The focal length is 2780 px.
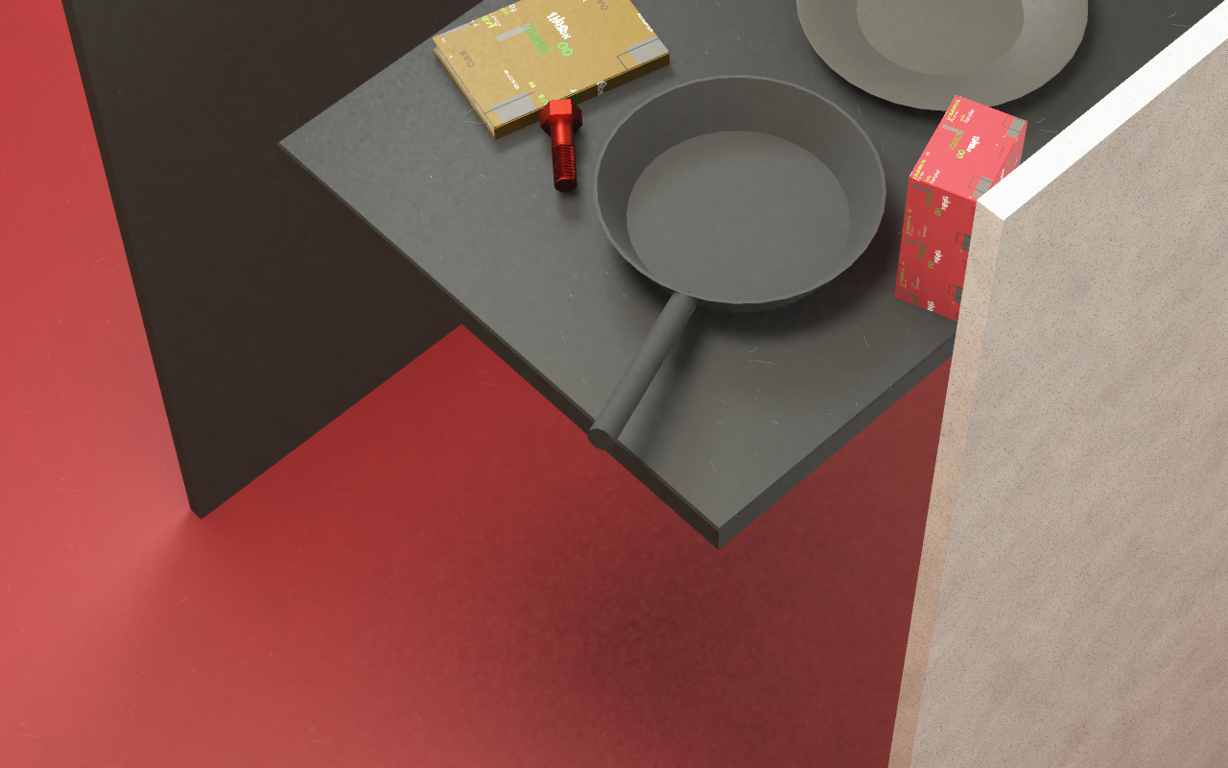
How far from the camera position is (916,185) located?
2.141 m

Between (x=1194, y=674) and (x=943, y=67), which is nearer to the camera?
(x=943, y=67)

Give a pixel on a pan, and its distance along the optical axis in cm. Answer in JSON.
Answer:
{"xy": [731, 206], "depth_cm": 231.5}

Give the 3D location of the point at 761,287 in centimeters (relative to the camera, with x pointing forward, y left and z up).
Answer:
(226.7, -12.0, 7.9)

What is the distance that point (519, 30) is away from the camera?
2414 millimetres

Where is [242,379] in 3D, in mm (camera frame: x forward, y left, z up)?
(3117, 417, 5)

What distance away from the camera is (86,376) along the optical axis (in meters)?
3.359

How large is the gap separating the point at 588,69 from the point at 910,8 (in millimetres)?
294

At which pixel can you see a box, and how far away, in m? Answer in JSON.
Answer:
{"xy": [950, 201], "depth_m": 2.136}

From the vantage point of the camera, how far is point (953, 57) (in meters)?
2.407

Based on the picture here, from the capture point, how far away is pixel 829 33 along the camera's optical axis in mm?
2411

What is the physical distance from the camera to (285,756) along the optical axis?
10.059ft

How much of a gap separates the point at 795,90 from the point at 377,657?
1.060 metres

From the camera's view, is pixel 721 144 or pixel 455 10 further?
pixel 455 10

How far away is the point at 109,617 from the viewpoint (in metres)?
3.168

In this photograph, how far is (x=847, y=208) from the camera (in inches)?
91.06

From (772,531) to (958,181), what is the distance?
1.143m

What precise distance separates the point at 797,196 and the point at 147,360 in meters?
1.281

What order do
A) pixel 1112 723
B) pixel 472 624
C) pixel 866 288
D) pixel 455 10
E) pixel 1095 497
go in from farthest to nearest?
pixel 472 624 → pixel 455 10 → pixel 1112 723 → pixel 866 288 → pixel 1095 497
